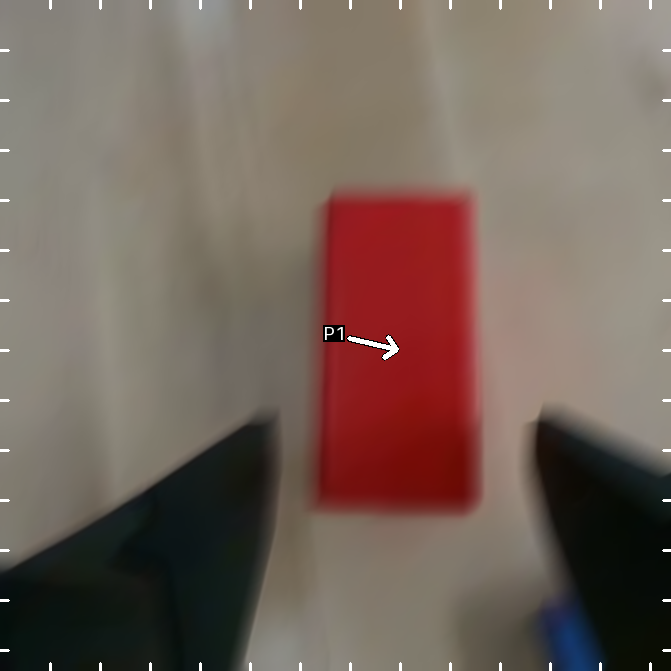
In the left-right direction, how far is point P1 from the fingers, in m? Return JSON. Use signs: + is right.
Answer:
{"right_m": -0.003}
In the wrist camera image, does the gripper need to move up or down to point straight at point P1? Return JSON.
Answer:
{"estimate": "up"}
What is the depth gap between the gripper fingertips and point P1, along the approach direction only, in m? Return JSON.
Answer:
{"estimate_m": 0.009}
